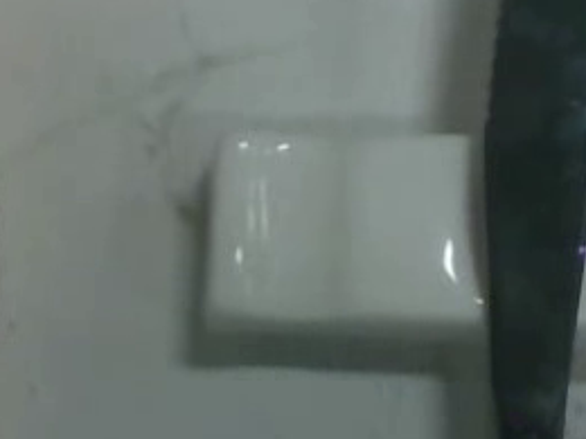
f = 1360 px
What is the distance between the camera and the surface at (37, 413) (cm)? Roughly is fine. Depth: 23 cm.
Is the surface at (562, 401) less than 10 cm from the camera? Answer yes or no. No.
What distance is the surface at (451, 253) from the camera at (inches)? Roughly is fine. 9 in.
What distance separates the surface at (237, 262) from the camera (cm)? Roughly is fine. Maybe 22 cm.
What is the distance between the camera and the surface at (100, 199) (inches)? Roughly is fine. I'd say 9 in.
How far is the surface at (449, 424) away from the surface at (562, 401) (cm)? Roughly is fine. 2 cm or so.
